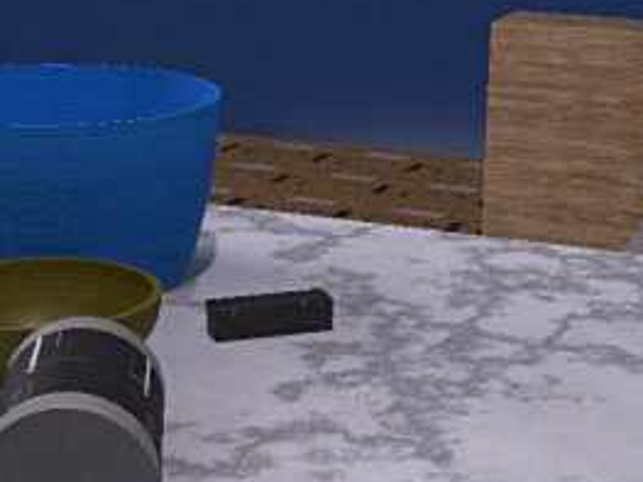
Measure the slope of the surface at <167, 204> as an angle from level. 79 deg.
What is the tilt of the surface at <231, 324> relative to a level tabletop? 90 deg.
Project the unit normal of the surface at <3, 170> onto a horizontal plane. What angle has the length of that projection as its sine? 84 deg.
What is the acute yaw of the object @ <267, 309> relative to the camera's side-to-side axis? 20 deg.
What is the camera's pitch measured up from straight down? 74 deg.
